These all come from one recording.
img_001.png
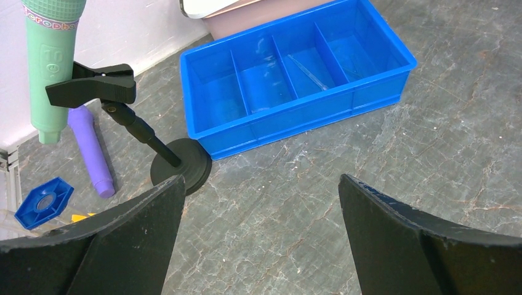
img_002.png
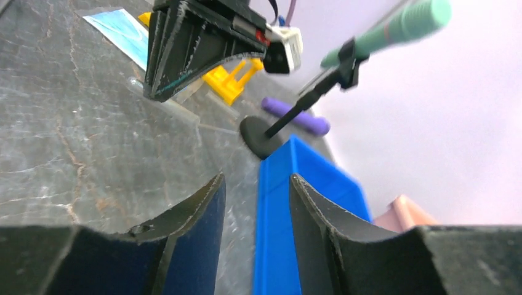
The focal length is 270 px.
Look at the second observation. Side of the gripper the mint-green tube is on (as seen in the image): right
